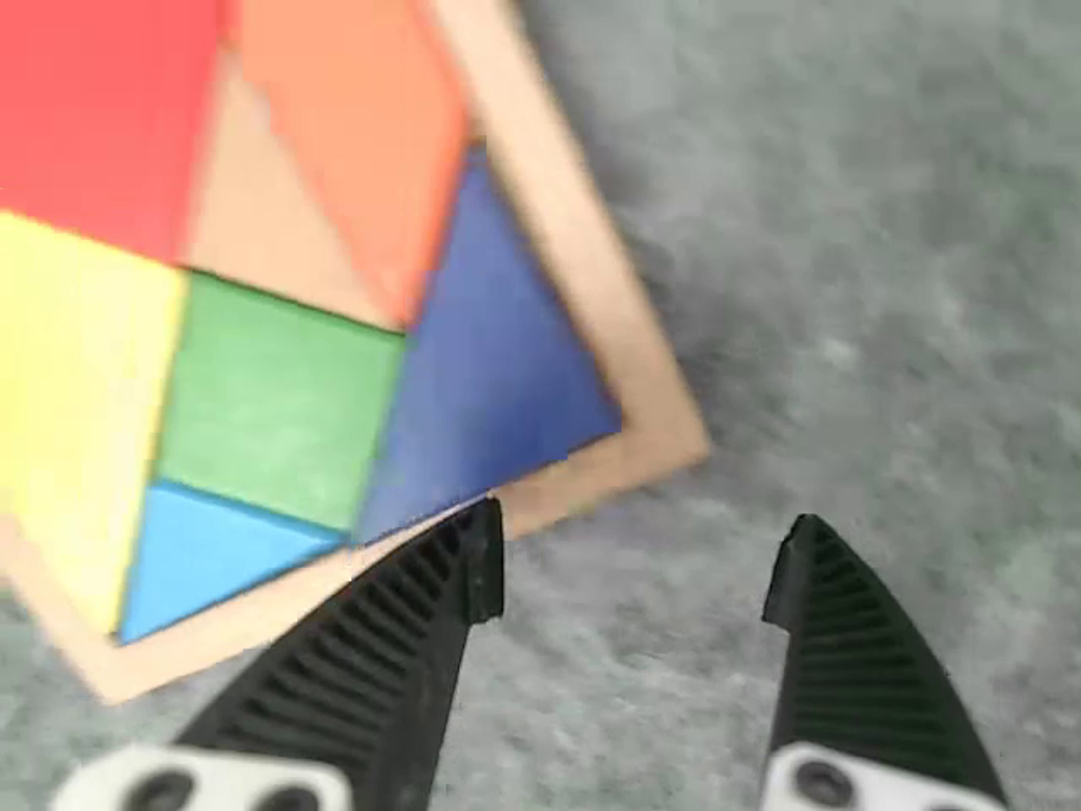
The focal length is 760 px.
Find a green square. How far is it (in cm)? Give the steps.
Pixel: (282, 384)
Opposite edges: (173, 373), (379, 434)
Size in pixels = √((379 − 173)² + (434 − 373)²) = 215 px
Real size ≈ 3.5 cm
Distance from the camera = focal length × real size / size in pixels = 760 × 3.5 / 215 = 12.4 cm
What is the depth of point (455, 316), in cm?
12.1
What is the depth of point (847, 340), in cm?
12.9
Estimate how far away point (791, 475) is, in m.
0.14
